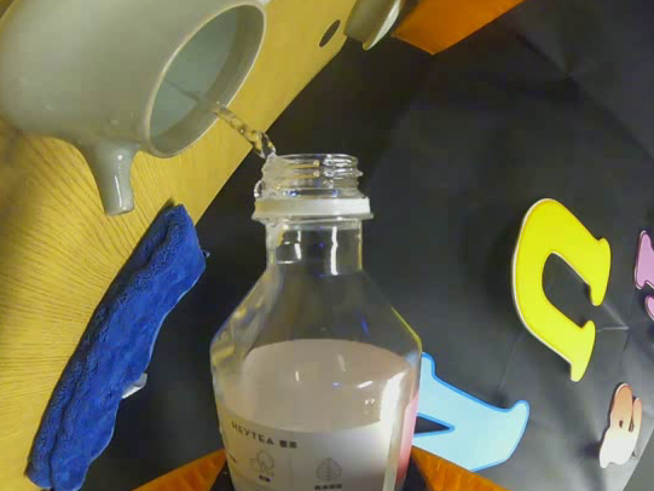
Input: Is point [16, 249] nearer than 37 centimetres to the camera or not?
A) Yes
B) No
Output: A) Yes
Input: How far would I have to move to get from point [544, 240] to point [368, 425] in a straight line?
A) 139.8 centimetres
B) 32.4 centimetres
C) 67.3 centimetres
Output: C) 67.3 centimetres
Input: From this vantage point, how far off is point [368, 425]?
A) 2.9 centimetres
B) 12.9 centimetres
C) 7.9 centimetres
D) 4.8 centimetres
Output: C) 7.9 centimetres
